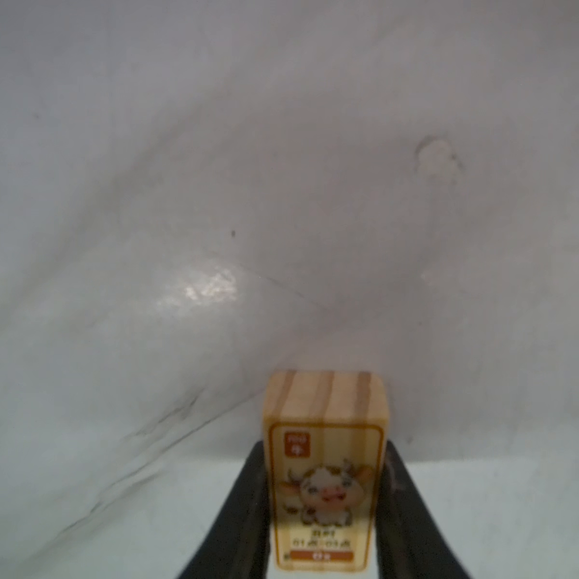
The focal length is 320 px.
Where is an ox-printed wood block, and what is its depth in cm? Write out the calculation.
Position in the image: (327, 415)
Edge pixels: (268, 470), (380, 472)
Apparent span = √((380 − 268)² + (472 − 470)²) = 112 px
Physical span ≈ 2.6 cm
Depth = focal length × physical span / apparent span = 320 × 2.6 / 112 = 7.4 cm
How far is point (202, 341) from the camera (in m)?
0.082
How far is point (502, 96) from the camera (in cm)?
5.9
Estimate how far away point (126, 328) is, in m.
0.081
